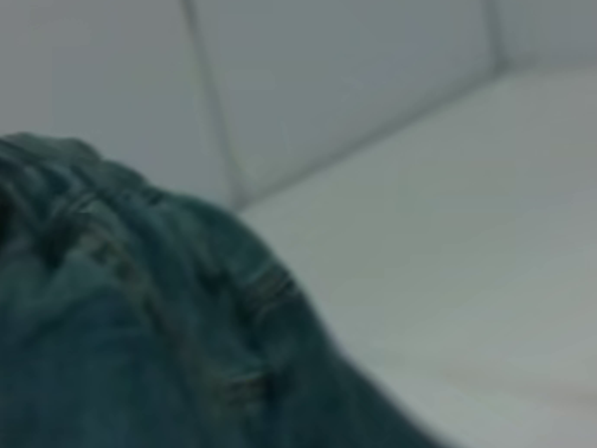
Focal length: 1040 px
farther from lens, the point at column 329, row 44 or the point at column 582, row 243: the point at column 329, row 44
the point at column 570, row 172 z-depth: 0.80 m
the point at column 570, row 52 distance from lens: 1.00 m
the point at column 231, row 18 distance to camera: 0.89 m
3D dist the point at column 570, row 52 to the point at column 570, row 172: 0.24 m
